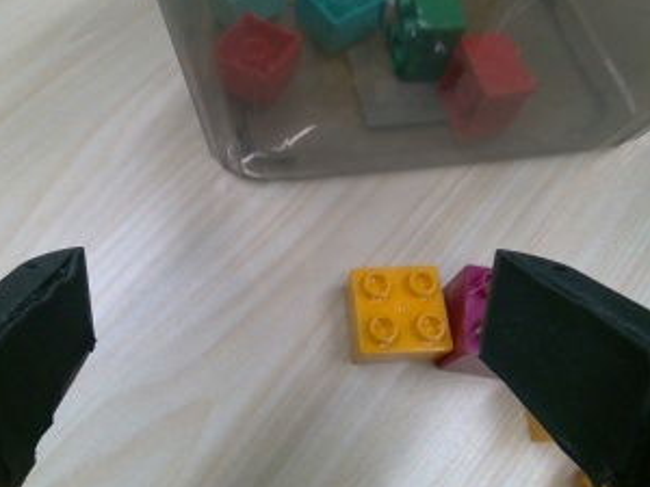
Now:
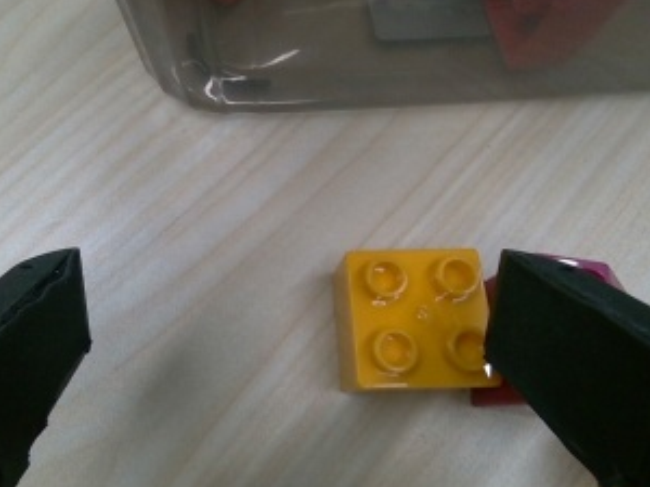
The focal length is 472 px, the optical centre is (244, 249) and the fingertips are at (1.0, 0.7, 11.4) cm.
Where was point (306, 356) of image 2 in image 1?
[330, 341]
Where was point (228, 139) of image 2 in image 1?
[269, 200]
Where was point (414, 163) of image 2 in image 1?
[397, 210]
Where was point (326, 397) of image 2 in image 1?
[344, 367]
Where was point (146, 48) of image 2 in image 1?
[212, 135]
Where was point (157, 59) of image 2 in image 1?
[218, 143]
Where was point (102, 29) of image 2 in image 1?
[176, 126]
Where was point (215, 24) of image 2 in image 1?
[255, 120]
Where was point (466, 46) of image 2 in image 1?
[429, 129]
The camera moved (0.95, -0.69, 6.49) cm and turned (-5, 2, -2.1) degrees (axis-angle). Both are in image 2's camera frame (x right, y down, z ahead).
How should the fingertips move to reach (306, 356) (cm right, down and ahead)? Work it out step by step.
Match in image 1: (330, 341)
Lens distortion: small
With the camera's turn undone = (330, 341) rotated by (5, -2, 2.1) degrees = (309, 301)
Disparity in y = 301 - 356 = -55 px
Pixels from centre = 301 - 249 = 52 px
Depth = (focal length · move down - pixels from centre · move ahead) / disparity = (472 · (-0.69) - 52 · 6.49) / (-55) = (-325.68 - 337.48) / (-55) = -663.16 / (-55) = 12.1 cm
Right of the camera = (x - centre x) · depth / focal length = (306 - 244) · 12.1 / 472 = 1.6 cm
Down from the camera = (y - centre y) · depth / focal length = (356 - 249) · 12.1 / 472 = 2.7 cm
From the fingertips = (right, down, depth) - fingertips = (1.6, 2.7, 12.1) - (1.0, 0.7, 11.4) = (0.6, 2.0, 0.7) cm
Between the fingers? no
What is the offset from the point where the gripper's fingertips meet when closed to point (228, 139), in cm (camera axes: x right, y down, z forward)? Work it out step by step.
Match in image 1: (269, 200)
Lens distortion: small
With the camera's turn undone = (269, 200) rotated by (5, -2, 2.1) degrees = (255, 159)
Disparity in x = 255 - 228 = 27 px
Pixels from centre = 255 - 244 = 11 px
Depth = (focal length · move right - pixels from centre · move ahead) / disparity = (472 · 0.95 - 11 · 6.49) / 27 = (448.4 - 71.39) / 27 = 377.01 / 27 = 14.0 cm
Right of the camera = (x - centre x) · depth / focal length = (228 - 244) · 14.0 / 472 = -0.5 cm
Down from the camera = (y - centre y) · depth / focal length = (139 - 249) · 14.0 / 472 = -3.3 cm
From the fingertips = (right, down, depth) - fingertips = (-0.5, -3.3, 14.0) - (1.0, 0.7, 11.4) = (-1.5, -4.0, 2.6) cm
Between the fingers? no
